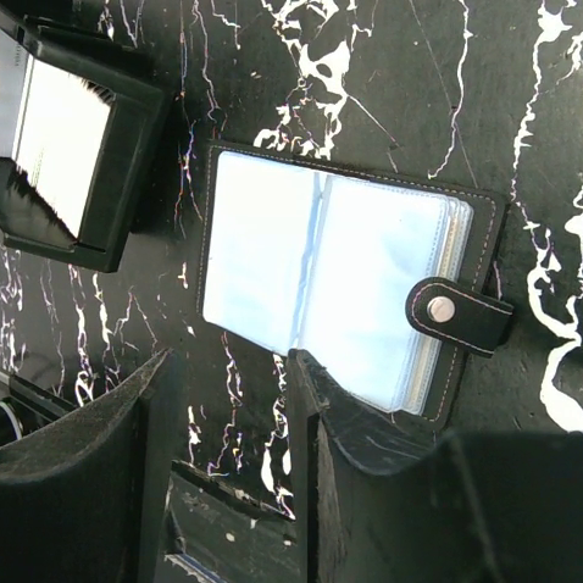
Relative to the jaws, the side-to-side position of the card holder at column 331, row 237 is 4 centimetres right.
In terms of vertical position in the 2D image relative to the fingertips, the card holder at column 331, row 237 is further up.
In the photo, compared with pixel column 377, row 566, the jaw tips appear higher.
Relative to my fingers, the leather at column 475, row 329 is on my right.
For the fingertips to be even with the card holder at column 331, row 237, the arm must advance 9 centimetres.
